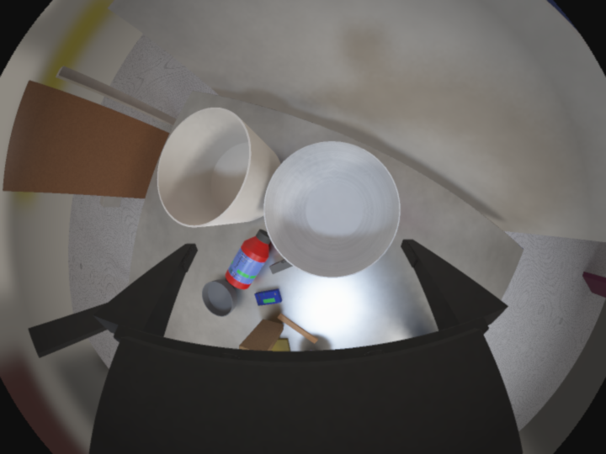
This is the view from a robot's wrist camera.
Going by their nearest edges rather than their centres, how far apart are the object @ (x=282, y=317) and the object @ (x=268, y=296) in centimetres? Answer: About 2.7 cm
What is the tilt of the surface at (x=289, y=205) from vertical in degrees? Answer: About 40°
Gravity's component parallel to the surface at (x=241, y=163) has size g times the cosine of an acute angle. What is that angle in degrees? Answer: About 90°
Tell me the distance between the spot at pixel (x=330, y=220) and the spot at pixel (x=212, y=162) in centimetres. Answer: About 28.2 cm
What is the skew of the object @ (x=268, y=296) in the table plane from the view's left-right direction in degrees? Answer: About 15°
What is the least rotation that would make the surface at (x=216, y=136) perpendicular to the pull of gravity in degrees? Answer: About 88°
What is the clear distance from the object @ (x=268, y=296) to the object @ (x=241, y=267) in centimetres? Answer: About 2.0 cm
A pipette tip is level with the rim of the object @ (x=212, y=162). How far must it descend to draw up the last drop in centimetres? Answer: About 15.3 cm
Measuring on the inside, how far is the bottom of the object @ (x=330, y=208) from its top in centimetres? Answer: About 9.2 cm
